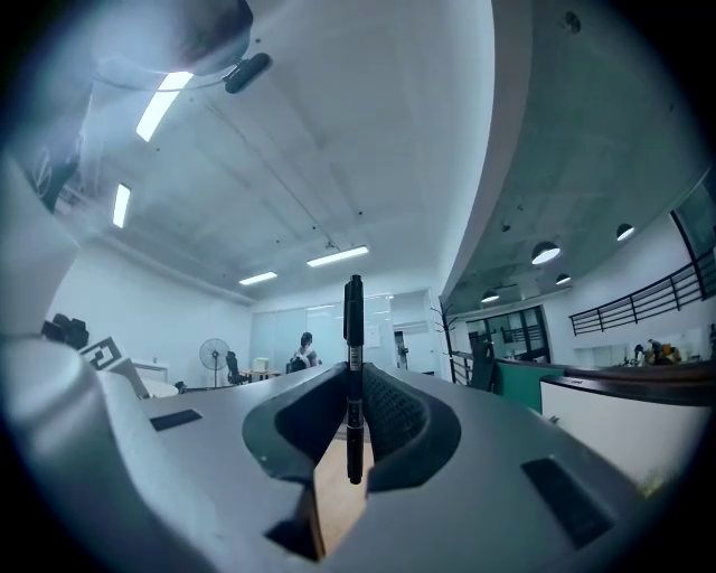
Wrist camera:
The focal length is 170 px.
Tell me the distance from the viewpoint to the point at 386,229. (Unit: m)
=> 3.79m
Estimate the distance from the camera to the point at 377,274. (Unit: m)
=> 4.08m
From the camera, how far is the point at 278,272, in m?
=> 5.00m
how far away is the point at 453,193 from the point at 377,274
(Unit: m)
=> 2.75m
So how much further back is the point at 450,275 than the point at 453,193, then, in m?
=> 0.94m
